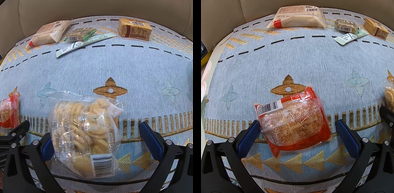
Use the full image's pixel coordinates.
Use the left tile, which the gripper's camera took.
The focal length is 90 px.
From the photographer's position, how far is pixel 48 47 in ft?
0.581

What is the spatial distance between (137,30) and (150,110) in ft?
0.559

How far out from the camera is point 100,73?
129mm

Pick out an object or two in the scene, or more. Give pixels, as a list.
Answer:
- clear biscuit bag (85,133)

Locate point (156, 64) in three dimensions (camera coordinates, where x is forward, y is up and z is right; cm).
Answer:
(13.2, 5.9, 10.9)

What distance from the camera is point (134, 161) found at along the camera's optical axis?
7.7cm

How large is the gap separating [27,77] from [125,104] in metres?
0.179

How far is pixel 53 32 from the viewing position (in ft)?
0.536

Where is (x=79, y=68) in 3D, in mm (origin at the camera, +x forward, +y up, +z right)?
(136, 44, -27)

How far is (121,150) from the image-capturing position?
0.085 meters

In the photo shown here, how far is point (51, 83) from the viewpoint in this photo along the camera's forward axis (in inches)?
5.00

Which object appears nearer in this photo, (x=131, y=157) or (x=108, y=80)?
(x=131, y=157)

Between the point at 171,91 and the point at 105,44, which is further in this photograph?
the point at 105,44

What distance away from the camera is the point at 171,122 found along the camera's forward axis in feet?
0.296

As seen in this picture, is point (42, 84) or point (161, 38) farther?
point (161, 38)

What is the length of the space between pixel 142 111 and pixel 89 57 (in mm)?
118

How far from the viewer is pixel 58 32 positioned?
0.173 meters

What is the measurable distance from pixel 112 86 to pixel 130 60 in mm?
61
